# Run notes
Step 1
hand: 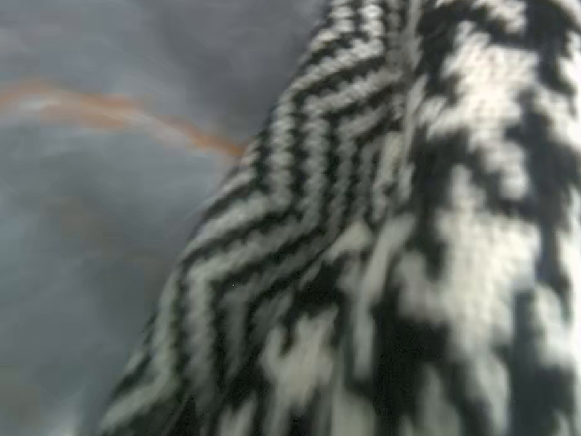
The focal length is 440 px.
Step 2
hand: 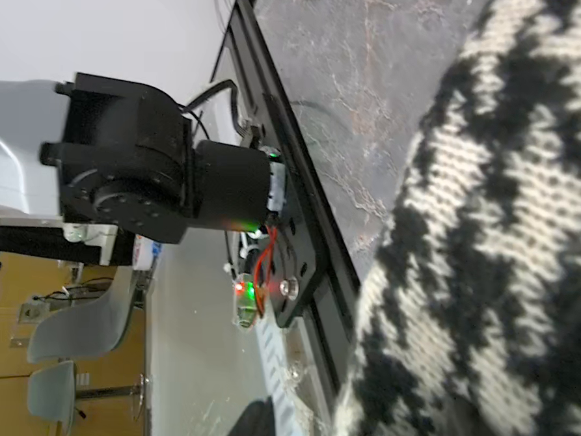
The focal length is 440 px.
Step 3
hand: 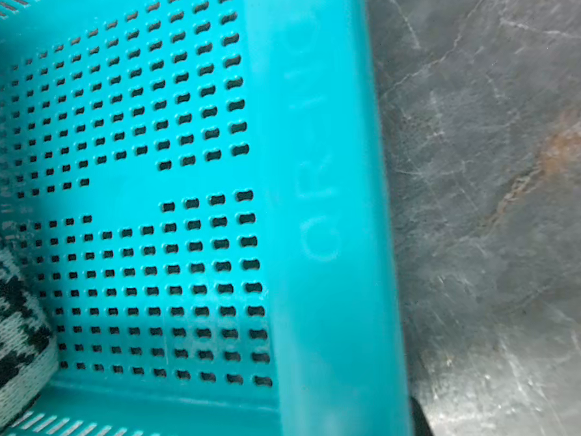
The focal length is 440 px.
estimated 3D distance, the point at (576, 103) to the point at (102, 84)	8 inches
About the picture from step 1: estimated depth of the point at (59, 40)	4 inches
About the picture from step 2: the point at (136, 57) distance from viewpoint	24 inches
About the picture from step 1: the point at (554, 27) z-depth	3 inches
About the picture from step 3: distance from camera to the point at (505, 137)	5 inches
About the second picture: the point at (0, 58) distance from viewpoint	23 inches
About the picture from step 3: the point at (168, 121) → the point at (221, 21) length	2 inches
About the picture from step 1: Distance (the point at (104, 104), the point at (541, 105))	4 inches
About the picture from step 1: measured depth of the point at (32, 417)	5 inches
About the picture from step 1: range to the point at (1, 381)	5 inches
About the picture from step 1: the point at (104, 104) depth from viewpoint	4 inches
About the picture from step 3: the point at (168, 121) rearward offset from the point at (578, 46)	3 inches
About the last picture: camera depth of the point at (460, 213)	6 inches
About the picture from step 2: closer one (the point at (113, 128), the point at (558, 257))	The point at (558, 257)
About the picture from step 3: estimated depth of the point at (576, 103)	5 inches
